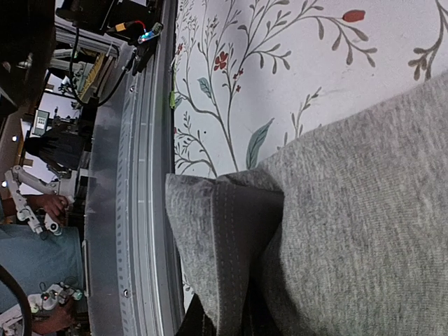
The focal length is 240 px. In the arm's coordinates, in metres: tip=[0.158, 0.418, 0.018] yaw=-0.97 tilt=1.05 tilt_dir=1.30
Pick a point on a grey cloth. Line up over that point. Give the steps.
Grey cloth: pixel (352, 262)
Spot straight below the gripper: (253, 282)
Gap right in the image: about 0.056 m
Gap up in the image: about 0.014 m
Image right, in the arm's axes = (cos(yaw), sin(yaw)) = (cos(-0.97), sin(-0.97)) = (0.565, -0.825)
Image up, in the arm's axes = (-sin(yaw), cos(yaw)) = (0.825, 0.565)
Move = gap right * image right + gap up * image up = 0.056 * (0.565, -0.825) + 0.014 * (0.825, 0.565) = (0.043, -0.038) m
Target = tip + move = (0.158, 0.418) + (0.043, -0.038) = (0.201, 0.380) m
Length of the move = sqrt(0.043^2 + (-0.038)^2) = 0.057 m
Lined up before the move (within 0.02 m)? 0.057 >= 0.02, so no
